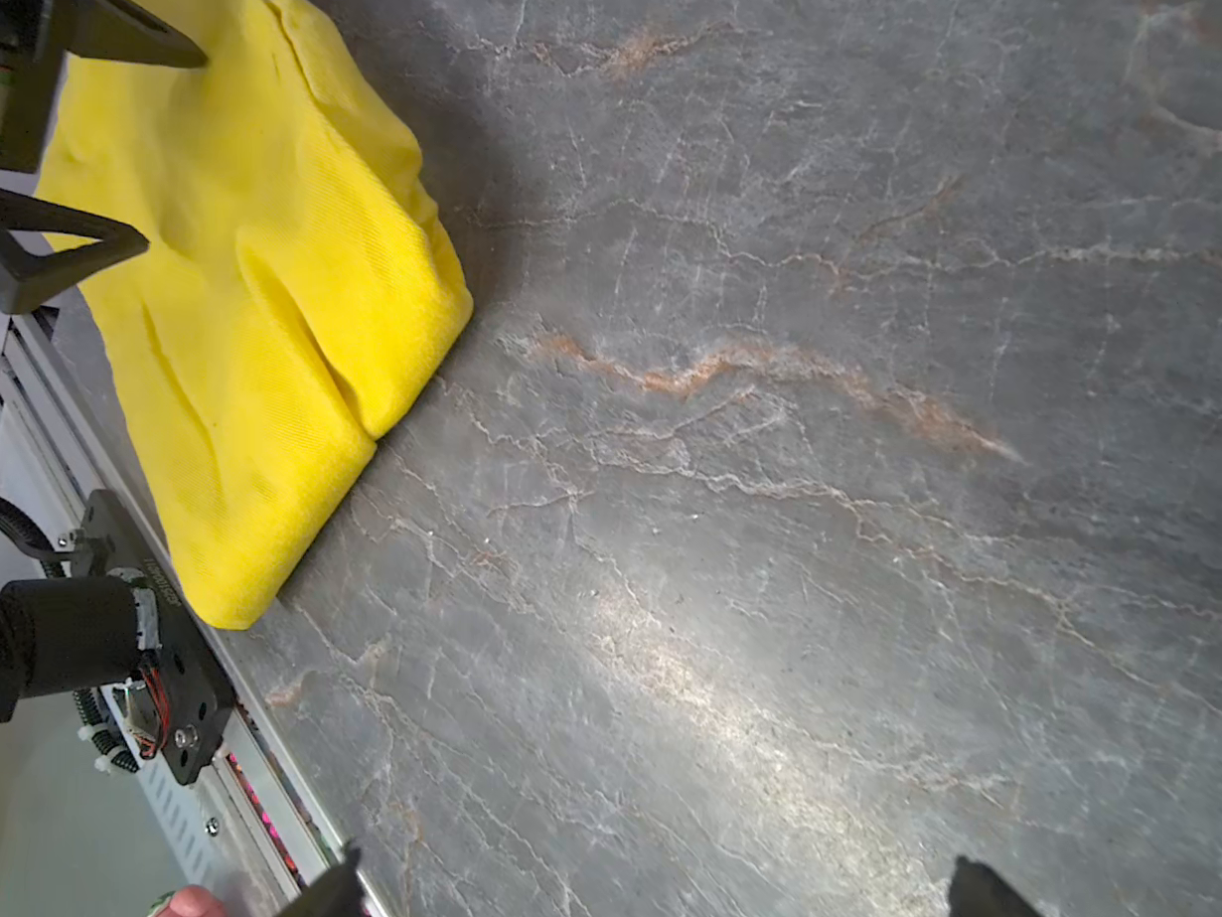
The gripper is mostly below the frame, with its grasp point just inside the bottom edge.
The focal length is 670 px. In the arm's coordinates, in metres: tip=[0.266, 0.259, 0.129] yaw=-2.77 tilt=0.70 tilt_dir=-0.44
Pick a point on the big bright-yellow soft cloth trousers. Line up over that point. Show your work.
Big bright-yellow soft cloth trousers: at (282, 322)
Where the gripper would land: (850, 723)
Error right in the picture: about -0.236 m
Error up in the picture: about 0.138 m
Picture right, in the arm's axes = (cos(yaw), sin(yaw)) = (cos(-2.77), sin(-2.77)) = (-0.932, -0.363)
Picture up, in the arm's axes = (-sin(yaw), cos(yaw)) = (0.363, -0.932)
Move = error right * picture right + error up * picture up = -0.236 * (-0.932, -0.363) + 0.138 * (0.363, -0.932) = (0.270, -0.043) m
Target = tip + move = (0.266, 0.259) + (0.270, -0.043) = (0.536, 0.216) m
Length of the move = sqrt(0.270^2 + (-0.043)^2) = 0.273 m
Lined up already (within 0.02 m)? 0.273 >= 0.02, so no
